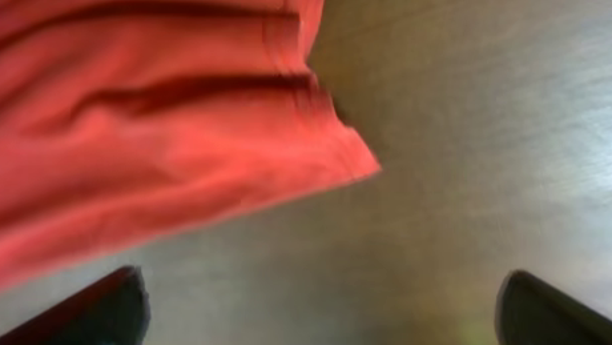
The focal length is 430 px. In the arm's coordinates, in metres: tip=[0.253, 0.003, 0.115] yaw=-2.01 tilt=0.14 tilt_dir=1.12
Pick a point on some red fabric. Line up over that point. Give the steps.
Red fabric: at (117, 115)
Going straight down, the gripper lands at: (359, 96)
Error right in the picture ≈ -0.112 m
Error up in the picture ≈ -0.006 m
Picture right, in the arm's axes = (cos(yaw), sin(yaw)) = (cos(-2.01), sin(-2.01)) = (-0.425, -0.905)
Picture up, in the arm's axes = (-sin(yaw), cos(yaw)) = (0.905, -0.425)
Move = error right × picture right + error up × picture up = -0.112 × (-0.425, -0.905) + (-0.006) × (0.905, -0.425) = (0.042, 0.104) m
Goal = tip + move = (0.253, 0.003) + (0.042, 0.104) = (0.295, 0.107) m
Distance to move = √(0.042² + 0.104²) = 0.112 m
Lined up already (within 0.02 m)? 0.112 ≥ 0.02, so no
